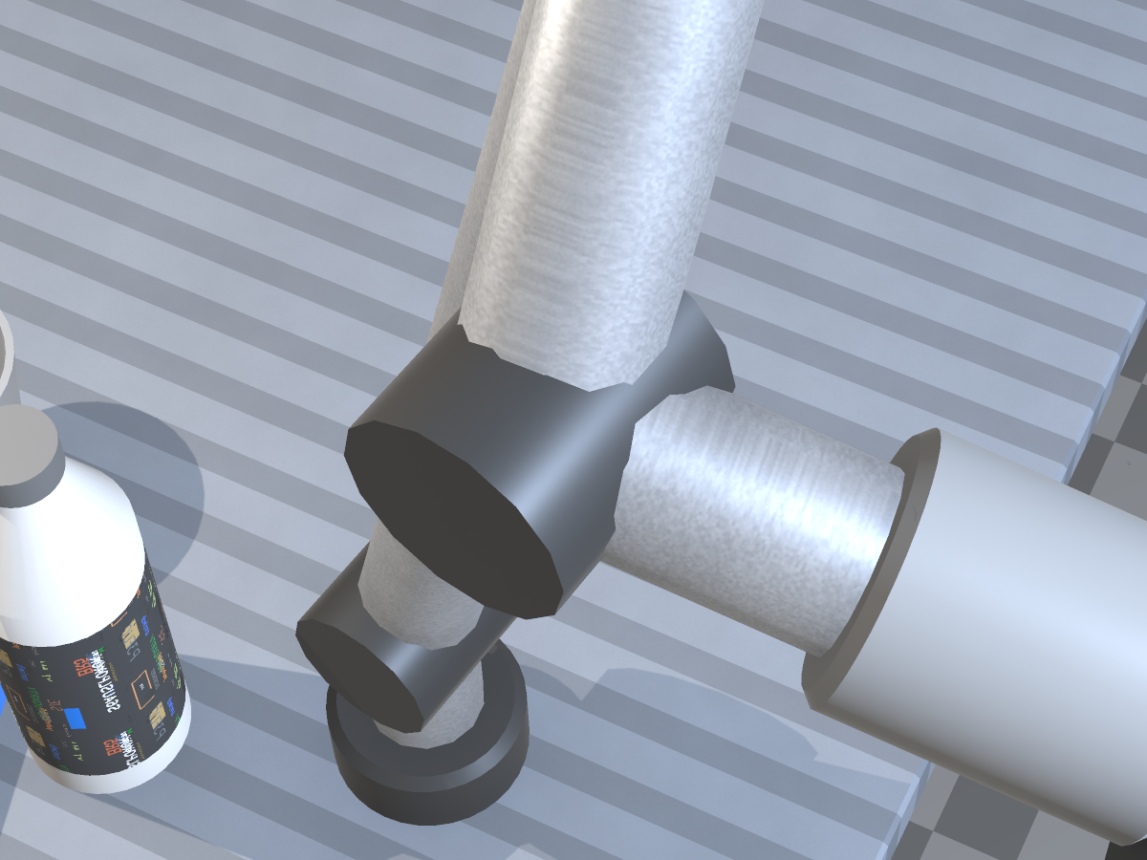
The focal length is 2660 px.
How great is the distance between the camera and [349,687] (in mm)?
885

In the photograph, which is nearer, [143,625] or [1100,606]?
[1100,606]

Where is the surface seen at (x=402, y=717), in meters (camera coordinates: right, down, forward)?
(-0.056, 0.094, 0.873)

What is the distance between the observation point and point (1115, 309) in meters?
1.062

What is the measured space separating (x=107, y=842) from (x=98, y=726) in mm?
54

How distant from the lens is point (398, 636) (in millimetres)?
851

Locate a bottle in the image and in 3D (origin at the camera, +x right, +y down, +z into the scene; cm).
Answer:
(81, 619), at (-15.8, 6.1, 85.5)

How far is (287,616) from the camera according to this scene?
3.255ft

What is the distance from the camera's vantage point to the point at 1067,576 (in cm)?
50.6

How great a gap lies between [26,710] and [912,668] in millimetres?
478

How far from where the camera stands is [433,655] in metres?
0.858

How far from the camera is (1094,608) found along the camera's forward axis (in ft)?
1.657

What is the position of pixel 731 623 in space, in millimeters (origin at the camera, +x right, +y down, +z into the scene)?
(59, 72, 987)

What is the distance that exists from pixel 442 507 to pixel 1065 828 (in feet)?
4.030

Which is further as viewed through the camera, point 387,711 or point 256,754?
point 256,754

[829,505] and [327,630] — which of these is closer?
[829,505]

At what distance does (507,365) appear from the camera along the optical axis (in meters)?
0.506

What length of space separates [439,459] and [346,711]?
17.44 inches
